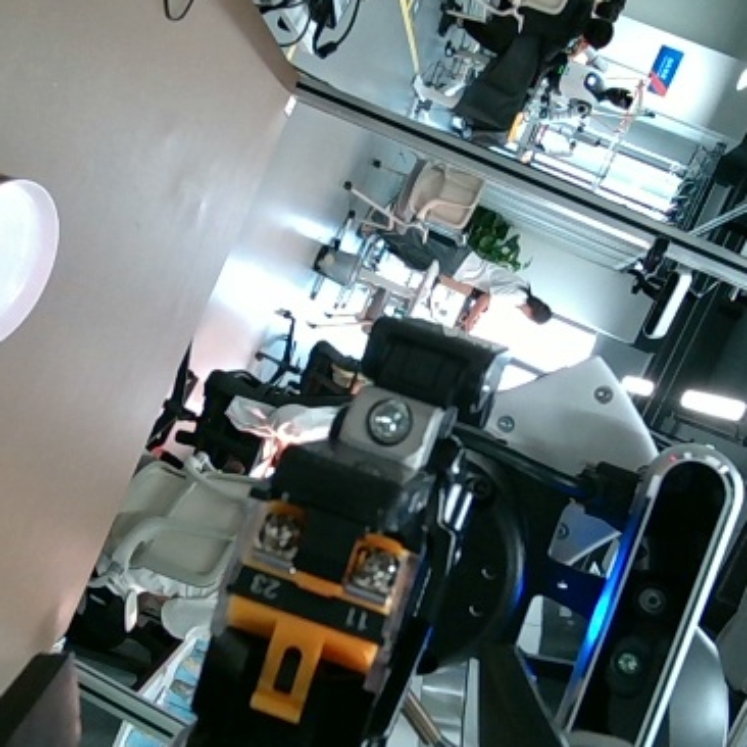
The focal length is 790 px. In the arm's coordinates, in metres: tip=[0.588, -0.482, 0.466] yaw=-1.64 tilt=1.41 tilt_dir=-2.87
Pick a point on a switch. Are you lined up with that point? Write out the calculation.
Switch: pixel (315, 654)
Where the gripper would land if lowered straight down: (281, 674)
Offset right in the picture ≈ 0.010 m
Offset up in the picture ≈ 0.050 m
Picture right, in the arm's axes = (cos(yaw), sin(yaw)) = (cos(-1.64), sin(-1.64)) = (-0.069, -0.998)
Picture up, in the arm's axes = (-sin(yaw), cos(yaw)) = (0.998, -0.069)
Move = offset right × picture right + offset up × picture up = 0.010 × (-0.069, -0.998) + 0.050 × (0.998, -0.069) = (0.049, -0.013) m
Goal = tip + move = (0.588, -0.482) + (0.049, -0.013) = (0.637, -0.495) m
Distance to move = √(0.049² + (-0.013)²) = 0.051 m
Lined up (within 0.02 m)? 0.051 ≥ 0.02, so no
